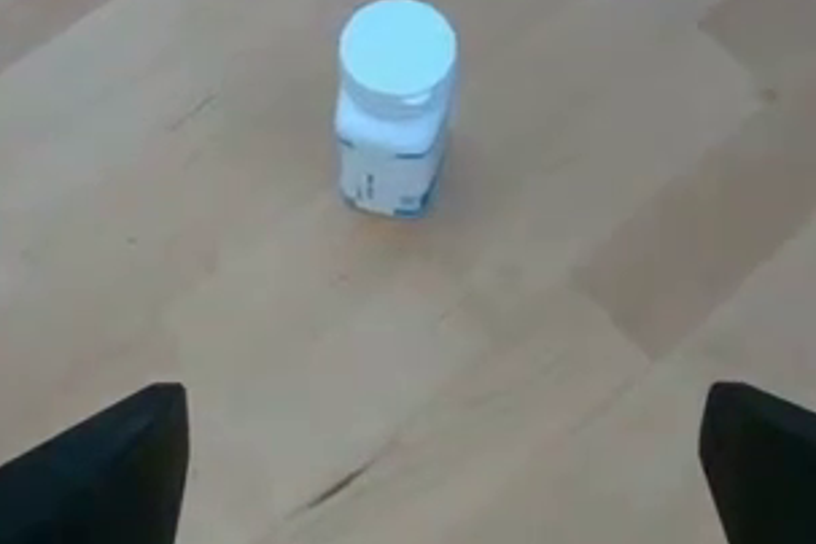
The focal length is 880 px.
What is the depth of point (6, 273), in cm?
35.6
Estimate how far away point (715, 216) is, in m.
0.357
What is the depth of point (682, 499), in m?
0.317
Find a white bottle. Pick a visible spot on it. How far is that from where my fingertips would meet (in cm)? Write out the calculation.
Where the fingertips would meet: at (441, 433), depth ≈ 11.0 cm
White bottle: at (397, 39), depth ≈ 29.5 cm
Ahead = object depth - fingertip depth = 29.5 - 11.0 = 18.5 cm
Right of the fingertips ≈ 0.2 cm
Down from the fingertips ≈ -10.1 cm
Straight-line distance = √(ahead² + right² + down²) = √(18.5² + 0.2² + (-10.1)²) = 21.1 cm
